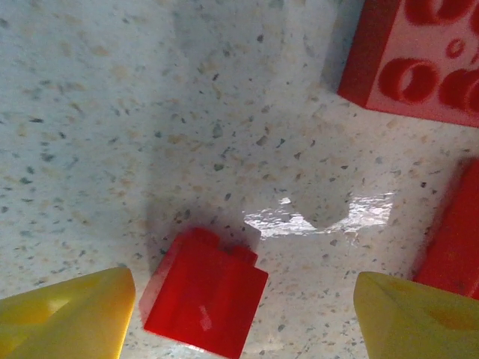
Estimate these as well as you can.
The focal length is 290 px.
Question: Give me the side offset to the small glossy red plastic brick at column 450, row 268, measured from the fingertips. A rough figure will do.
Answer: 3 inches to the right

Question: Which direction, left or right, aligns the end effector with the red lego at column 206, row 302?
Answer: left

